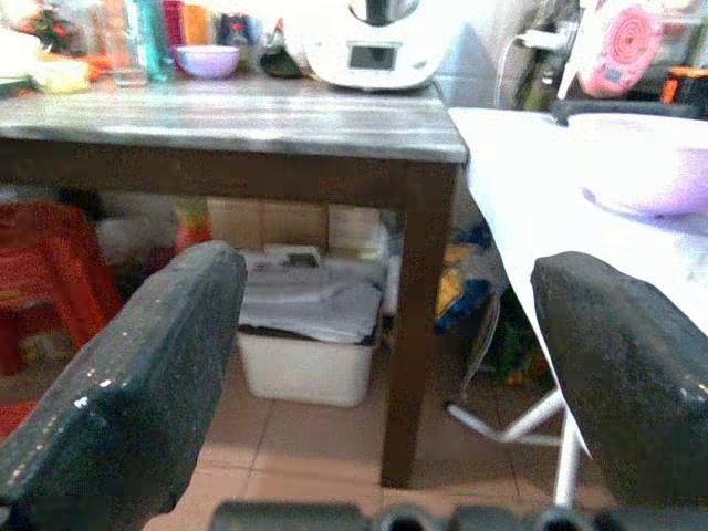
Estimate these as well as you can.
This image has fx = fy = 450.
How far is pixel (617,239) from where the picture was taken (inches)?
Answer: 12.3 inches.
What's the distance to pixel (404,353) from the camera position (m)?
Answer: 0.733 metres.
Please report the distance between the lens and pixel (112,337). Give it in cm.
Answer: 6.3 centimetres.
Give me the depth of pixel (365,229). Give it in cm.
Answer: 114.5 centimetres.
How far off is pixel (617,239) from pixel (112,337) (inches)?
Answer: 13.0 inches.
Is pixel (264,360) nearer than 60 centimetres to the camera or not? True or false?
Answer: False.
